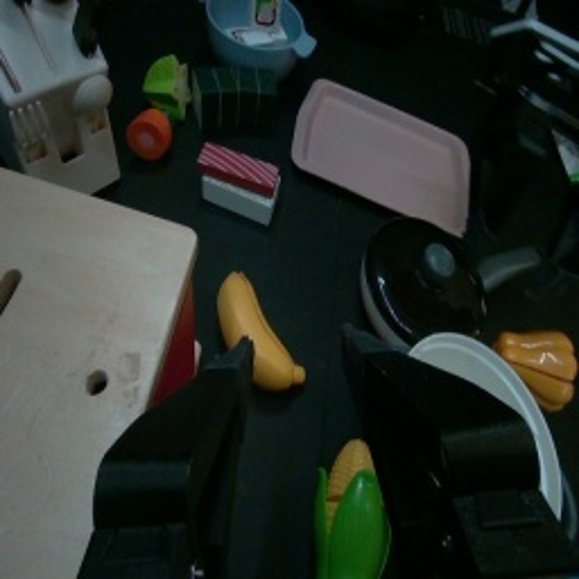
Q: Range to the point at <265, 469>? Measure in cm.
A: Somewhere near 26.6 cm.
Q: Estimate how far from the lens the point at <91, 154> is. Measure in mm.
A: Looks like 309 mm.
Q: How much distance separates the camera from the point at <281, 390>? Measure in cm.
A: Estimated at 28.2 cm.
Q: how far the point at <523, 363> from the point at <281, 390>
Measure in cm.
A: They're about 21.6 cm apart.
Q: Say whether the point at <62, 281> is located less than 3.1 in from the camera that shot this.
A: No
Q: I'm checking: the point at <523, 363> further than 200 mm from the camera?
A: Yes
